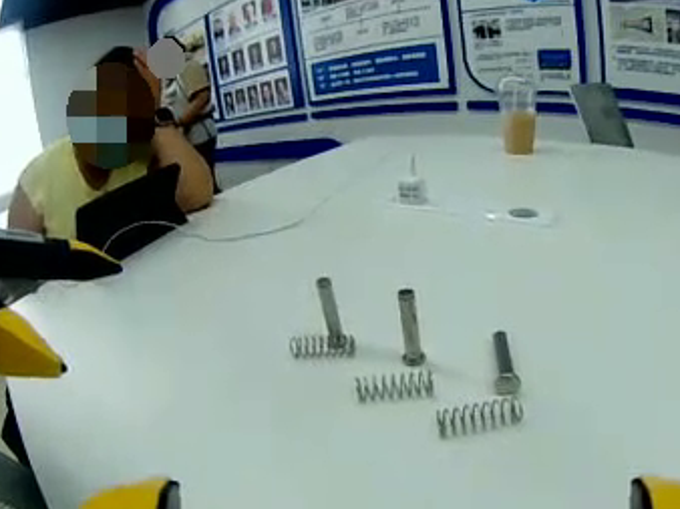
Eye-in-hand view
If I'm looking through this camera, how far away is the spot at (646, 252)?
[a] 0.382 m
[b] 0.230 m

a

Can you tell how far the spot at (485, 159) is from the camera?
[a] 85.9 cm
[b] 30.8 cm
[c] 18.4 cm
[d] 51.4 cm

a

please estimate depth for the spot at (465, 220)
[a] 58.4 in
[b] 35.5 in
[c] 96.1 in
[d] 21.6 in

d

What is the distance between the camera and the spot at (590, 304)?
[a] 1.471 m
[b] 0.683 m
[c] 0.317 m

c

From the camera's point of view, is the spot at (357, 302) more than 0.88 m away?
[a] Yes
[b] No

b

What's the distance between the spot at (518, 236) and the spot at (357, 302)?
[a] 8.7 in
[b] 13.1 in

a

